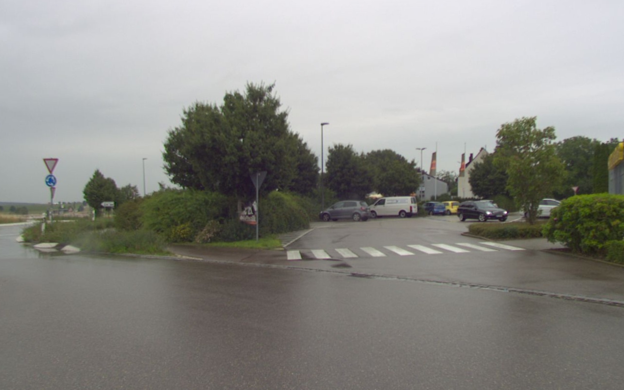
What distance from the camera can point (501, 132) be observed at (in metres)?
18.1

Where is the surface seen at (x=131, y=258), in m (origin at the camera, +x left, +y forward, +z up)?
(6.19, 16.63, -2.13)

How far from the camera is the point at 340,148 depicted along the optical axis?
46.4 metres

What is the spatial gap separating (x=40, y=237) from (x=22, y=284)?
14.2 m

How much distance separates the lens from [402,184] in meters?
50.8

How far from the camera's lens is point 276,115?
64.1 feet

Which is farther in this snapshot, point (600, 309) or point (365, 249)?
point (365, 249)

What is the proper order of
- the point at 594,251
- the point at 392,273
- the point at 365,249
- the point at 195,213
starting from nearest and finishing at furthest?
the point at 392,273 < the point at 594,251 < the point at 365,249 < the point at 195,213

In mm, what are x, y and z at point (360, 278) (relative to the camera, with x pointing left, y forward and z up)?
(-1034, 10306, -1715)

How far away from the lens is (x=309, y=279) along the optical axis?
10.2 m

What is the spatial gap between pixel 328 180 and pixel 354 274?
35640 millimetres

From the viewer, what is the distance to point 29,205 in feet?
74.4

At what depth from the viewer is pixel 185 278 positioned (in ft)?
35.0

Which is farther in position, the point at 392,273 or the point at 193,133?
the point at 193,133

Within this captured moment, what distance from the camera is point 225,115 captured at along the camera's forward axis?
63.9ft

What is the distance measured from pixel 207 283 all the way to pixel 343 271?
316 centimetres

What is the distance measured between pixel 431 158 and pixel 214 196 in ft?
188

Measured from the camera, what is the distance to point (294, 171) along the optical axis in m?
20.3

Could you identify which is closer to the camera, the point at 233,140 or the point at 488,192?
the point at 233,140

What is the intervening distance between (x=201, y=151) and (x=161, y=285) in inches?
395

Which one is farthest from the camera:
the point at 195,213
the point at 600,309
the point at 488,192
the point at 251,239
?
the point at 488,192

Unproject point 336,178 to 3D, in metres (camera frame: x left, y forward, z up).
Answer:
(-2.29, 45.22, 1.46)

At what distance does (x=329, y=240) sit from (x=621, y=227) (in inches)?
409
